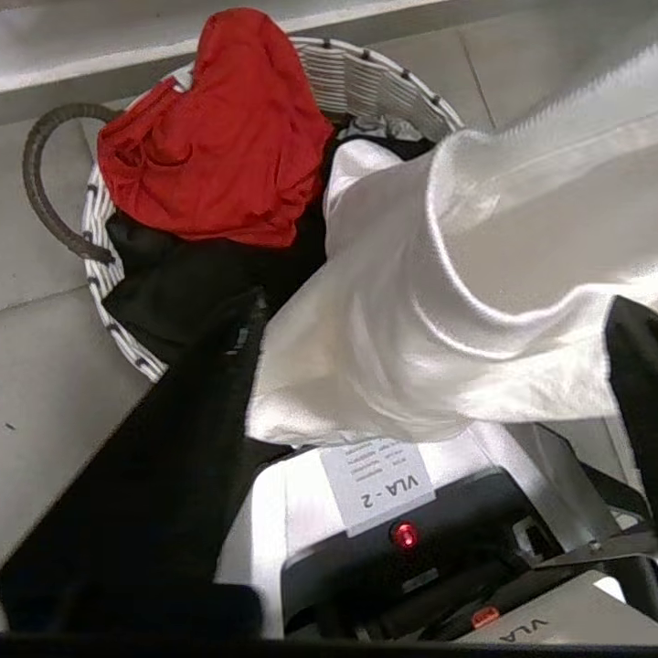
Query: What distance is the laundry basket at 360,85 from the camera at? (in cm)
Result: Somewhere near 60.2 centimetres.
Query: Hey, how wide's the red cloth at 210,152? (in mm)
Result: Approximately 187 millimetres.
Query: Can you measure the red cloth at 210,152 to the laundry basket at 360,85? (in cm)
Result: roughly 19.2 centimetres
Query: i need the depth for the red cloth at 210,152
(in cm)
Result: Somewhere near 49.3 centimetres.
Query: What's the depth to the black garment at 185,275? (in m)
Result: Roughly 0.518 metres.
